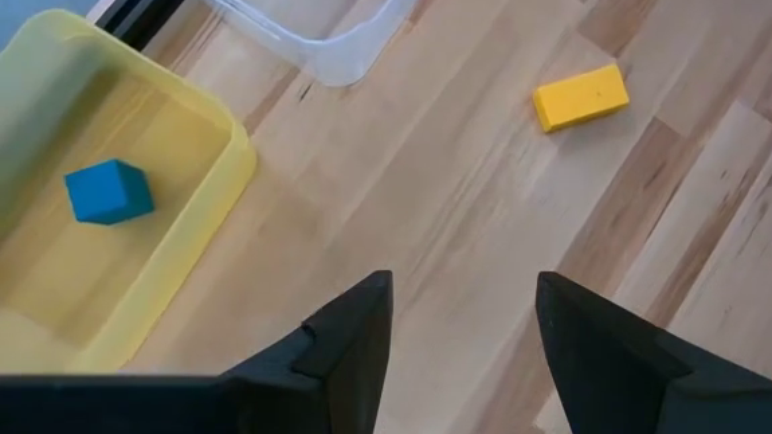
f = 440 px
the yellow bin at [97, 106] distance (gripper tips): 0.303 m
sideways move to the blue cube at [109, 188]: left 0.199 m
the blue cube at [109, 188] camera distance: 0.251 m
